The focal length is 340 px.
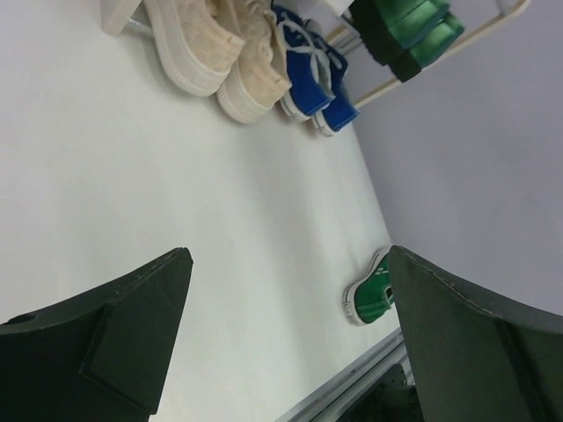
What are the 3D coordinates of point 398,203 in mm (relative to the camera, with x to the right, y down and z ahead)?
(271, -20, 832)

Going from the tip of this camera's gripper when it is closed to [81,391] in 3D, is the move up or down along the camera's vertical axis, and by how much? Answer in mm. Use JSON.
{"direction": "down", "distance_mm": 19}

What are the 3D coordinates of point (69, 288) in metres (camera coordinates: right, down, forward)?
(-0.183, 0.065, 0.288)

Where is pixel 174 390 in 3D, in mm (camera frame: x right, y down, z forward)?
(-106, 171, 325)

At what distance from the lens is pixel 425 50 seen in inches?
19.79

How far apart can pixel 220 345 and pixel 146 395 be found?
29.0 cm

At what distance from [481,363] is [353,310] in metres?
0.503

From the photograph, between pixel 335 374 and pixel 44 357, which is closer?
pixel 44 357

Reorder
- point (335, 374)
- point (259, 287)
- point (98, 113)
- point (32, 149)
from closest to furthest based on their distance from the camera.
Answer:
point (32, 149) < point (98, 113) < point (259, 287) < point (335, 374)

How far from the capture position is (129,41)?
1.370 ft

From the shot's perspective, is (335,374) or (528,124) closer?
(335,374)

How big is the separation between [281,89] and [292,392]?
15.65 inches

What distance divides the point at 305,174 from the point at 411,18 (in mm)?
281

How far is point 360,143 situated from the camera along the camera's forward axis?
34.87 inches

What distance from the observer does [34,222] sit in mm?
284

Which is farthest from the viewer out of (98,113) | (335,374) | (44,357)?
(335,374)

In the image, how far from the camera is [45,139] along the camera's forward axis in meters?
0.311

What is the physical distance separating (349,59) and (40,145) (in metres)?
0.789

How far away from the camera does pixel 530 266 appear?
0.672m

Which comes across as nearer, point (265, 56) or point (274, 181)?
point (265, 56)

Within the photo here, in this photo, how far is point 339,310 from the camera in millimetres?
561

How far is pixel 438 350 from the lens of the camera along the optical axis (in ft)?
0.320

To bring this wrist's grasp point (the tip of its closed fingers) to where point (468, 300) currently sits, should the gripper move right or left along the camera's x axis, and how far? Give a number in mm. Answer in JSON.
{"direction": "right", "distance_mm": 45}

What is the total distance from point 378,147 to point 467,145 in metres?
0.202

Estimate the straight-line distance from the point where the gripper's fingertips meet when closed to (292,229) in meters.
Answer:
0.387

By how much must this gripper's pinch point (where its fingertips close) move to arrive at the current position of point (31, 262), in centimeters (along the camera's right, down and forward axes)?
(-20.6, 2.2, 12.5)

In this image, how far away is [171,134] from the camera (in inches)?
16.52
